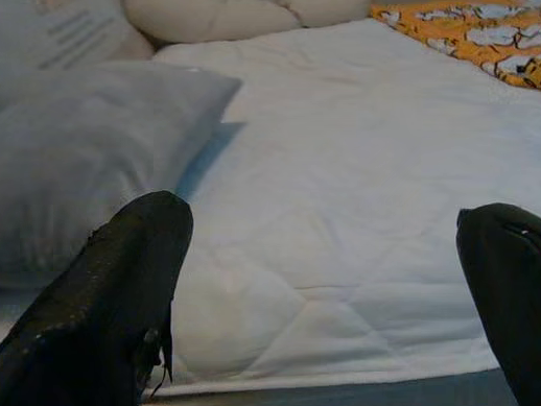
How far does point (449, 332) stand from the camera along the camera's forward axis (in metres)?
0.39

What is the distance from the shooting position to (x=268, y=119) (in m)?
0.74

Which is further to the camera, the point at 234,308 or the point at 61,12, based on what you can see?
the point at 61,12

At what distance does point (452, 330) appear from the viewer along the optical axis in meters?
0.39

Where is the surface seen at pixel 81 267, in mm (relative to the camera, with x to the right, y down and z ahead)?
(-30, 10, 70)

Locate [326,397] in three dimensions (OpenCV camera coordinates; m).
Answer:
(0.051, 0.178, 0.395)

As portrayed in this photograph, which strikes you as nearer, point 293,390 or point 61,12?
point 293,390

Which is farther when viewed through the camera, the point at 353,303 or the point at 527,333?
the point at 353,303

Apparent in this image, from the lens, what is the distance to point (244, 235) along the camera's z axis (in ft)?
1.52

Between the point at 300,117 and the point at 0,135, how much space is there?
454 millimetres

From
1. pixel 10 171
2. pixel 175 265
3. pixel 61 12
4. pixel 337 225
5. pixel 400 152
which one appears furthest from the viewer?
pixel 61 12

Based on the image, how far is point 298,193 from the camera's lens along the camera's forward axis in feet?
1.70

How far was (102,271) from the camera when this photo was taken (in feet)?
0.22

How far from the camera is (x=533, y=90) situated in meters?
0.71

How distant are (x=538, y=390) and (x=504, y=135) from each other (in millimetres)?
617

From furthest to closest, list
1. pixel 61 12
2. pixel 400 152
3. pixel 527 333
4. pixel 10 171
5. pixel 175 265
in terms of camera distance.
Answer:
pixel 61 12, pixel 400 152, pixel 10 171, pixel 175 265, pixel 527 333

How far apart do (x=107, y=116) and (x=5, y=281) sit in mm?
175

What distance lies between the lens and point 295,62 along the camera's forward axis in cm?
102.3

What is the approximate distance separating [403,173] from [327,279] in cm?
20.2

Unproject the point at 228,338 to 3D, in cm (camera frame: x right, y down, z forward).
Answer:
(-3.8, 12.4, 39.6)

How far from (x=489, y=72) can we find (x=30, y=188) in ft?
2.63

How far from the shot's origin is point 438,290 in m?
0.41

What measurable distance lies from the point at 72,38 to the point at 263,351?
77.7cm
